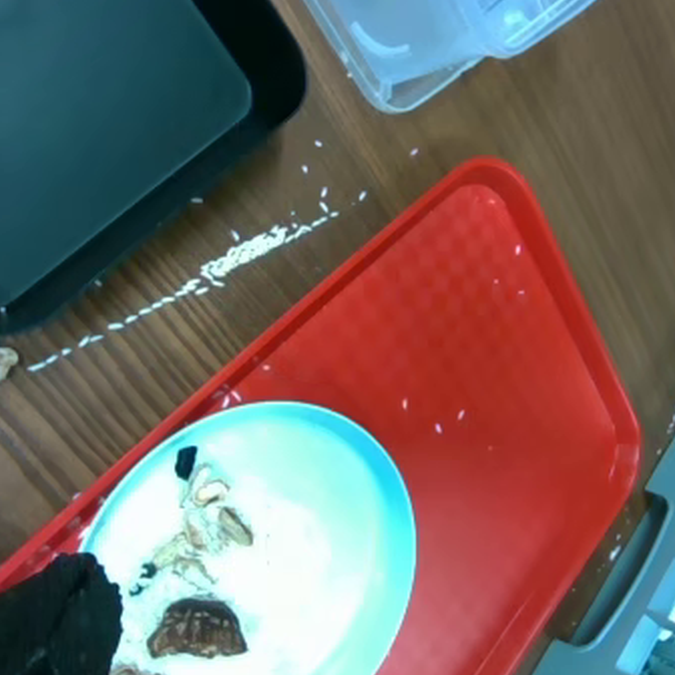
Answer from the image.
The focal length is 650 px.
Should the TCP slide left or right to align with the large light blue plate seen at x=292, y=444? Format: JSON Answer: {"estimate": "left"}
Which way to the black tray seen at x=260, y=55 from the tool tip, left or right? Format: JSON Answer: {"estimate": "left"}
Camera distance of the black tray seen at x=260, y=55 in inches? Format: JSON Answer: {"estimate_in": 12.1}
How far is the fingertip position from the red tray seen at x=438, y=342 in inches? Format: JSON Answer: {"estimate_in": 12.4}
